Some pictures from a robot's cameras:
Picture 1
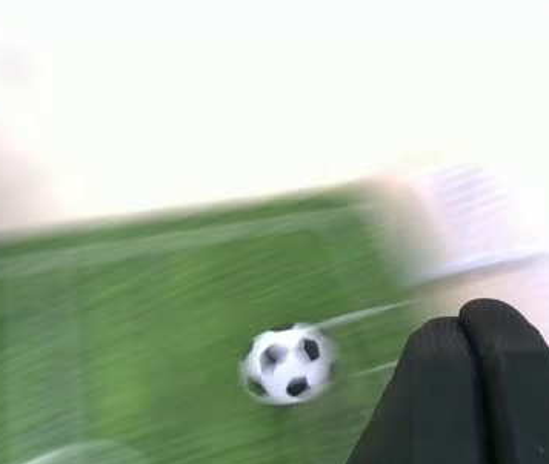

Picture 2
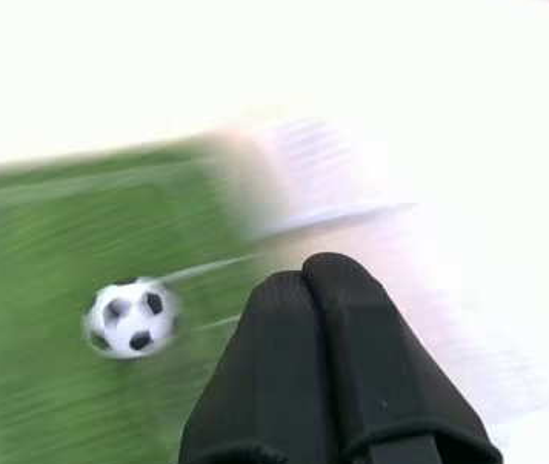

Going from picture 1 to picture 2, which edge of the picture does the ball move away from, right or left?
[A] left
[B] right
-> B
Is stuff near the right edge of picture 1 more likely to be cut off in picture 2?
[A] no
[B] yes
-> A
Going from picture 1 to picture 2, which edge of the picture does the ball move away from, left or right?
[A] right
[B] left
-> A
